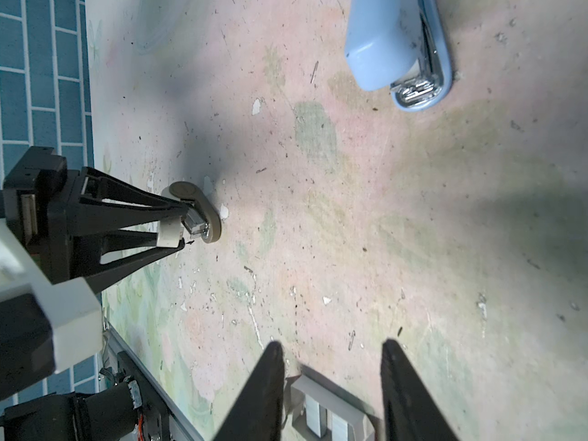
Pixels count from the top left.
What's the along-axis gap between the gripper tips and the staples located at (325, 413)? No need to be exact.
5 cm
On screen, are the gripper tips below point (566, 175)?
Yes
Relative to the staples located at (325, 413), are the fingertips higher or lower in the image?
Higher
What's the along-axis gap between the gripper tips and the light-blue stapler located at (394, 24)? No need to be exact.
5 cm
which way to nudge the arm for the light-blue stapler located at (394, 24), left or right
Right
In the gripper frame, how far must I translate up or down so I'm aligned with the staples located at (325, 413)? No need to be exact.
12 cm down
